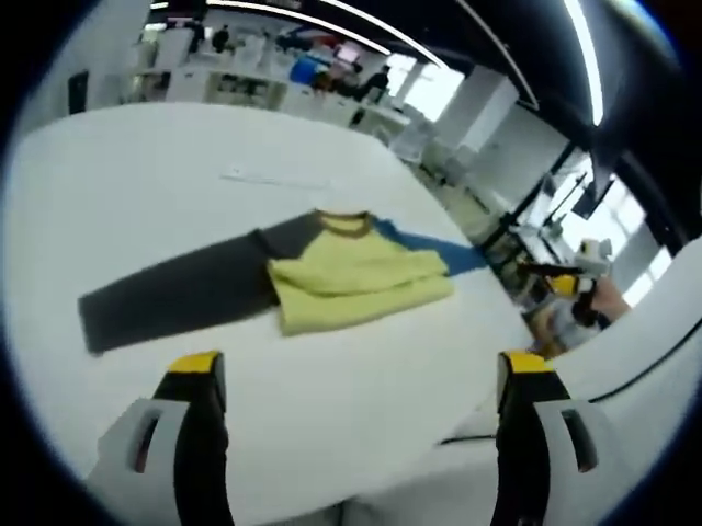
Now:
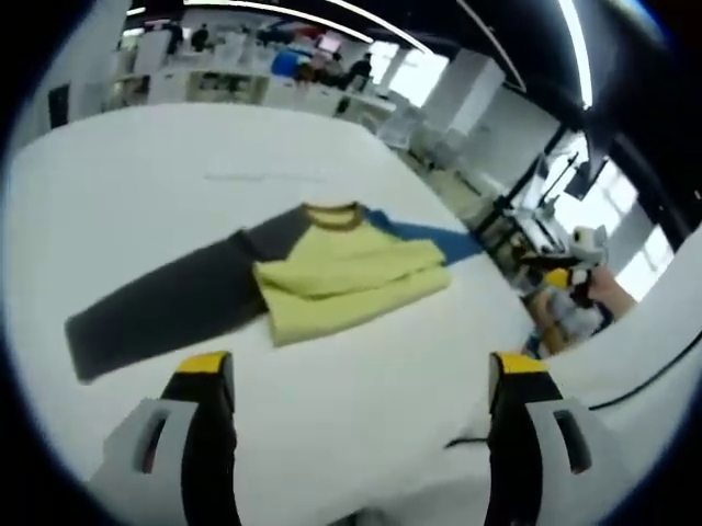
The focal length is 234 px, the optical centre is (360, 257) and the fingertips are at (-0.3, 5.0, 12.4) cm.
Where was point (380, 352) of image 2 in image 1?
[381, 350]
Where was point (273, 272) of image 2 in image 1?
[286, 269]
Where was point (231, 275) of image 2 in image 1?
[246, 269]
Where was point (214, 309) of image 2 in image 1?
[228, 298]
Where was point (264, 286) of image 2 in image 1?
[277, 281]
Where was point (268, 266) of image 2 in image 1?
[281, 264]
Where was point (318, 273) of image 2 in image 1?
[327, 273]
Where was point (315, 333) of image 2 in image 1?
[322, 328]
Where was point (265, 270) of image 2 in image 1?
[279, 267]
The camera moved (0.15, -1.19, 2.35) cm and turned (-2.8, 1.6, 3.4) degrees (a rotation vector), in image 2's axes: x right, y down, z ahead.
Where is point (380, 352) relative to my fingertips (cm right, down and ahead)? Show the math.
In image 1: (381, 350)
Lens distortion: small
Without the rotation = (381, 350) rotated by (2.8, -1.6, -3.4) degrees = (379, 336)
Disparity in y = 336 - 352 = -16 px
Pixels from centre = 336 - 257 = 79 px
Depth = (focal length * move down - pixels from centre * move ahead) / disparity = (234 * (-1.19) - 79 * 2.35) / (-16) = (-278.46 - 185.65) / (-16) = -464.11 / (-16) = 29.0 cm
Right of the camera ≈ 2.6 cm
Down from the camera ≈ 12.5 cm
From the fingertips = (right, down, depth) - fingertips = (2.6, 12.5, 29.0) - (-0.3, 5.0, 12.4) = (2.9, 7.5, 16.6) cm
Between the fingers? no
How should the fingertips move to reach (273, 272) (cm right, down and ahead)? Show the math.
In image 1: (286, 269)
Lens distortion: small
Without the rotation = (286, 269) rotated by (2.8, -1.6, -3.4) degrees = (279, 262)
Disparity in y = 262 - 272 = -10 px
Pixels from centre = 262 - 257 = 5 px
Depth = (focal length * move down - pixels from centre * move ahead) / disparity = (234 * (-1.19) - 5 * 2.35) / (-10) = (-278.46 - 11.75) / (-10) = -290.21 / (-10) = 29.0 cm
Right of the camera ≈ -11.3 cm
Down from the camera ≈ 2.0 cm
From the fingertips = (right, down, depth) - fingertips = (-11.3, 2.0, 29.0) - (-0.3, 5.0, 12.4) = (-11.0, -3.0, 16.6) cm
Between the fingers? no
